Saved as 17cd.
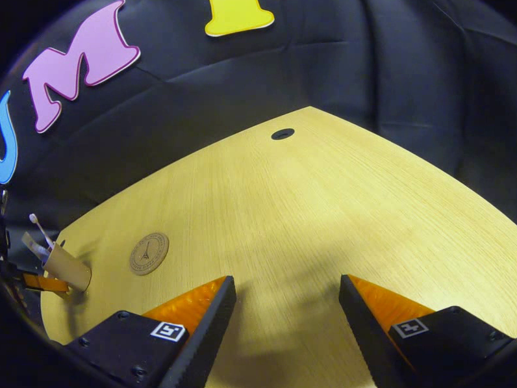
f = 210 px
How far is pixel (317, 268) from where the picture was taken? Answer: 181 mm.
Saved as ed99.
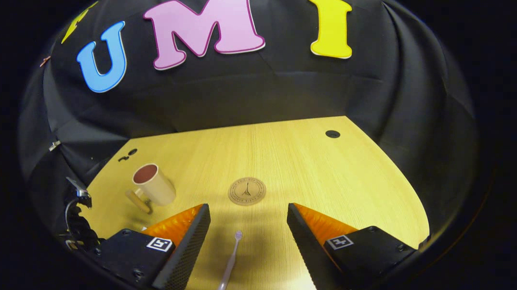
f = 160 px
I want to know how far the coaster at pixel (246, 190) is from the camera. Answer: 354 mm.
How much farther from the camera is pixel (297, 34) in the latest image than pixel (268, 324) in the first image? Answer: 206 mm.
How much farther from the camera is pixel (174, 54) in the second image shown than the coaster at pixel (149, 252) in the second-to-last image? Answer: 60 mm.
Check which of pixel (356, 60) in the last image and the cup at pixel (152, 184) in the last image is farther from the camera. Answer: Pixel (356, 60) in the last image.
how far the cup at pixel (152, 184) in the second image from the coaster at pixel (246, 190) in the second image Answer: 222 mm.
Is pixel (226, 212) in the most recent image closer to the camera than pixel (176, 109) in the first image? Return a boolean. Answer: True
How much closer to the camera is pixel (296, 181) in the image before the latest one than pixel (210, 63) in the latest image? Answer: 101 mm.
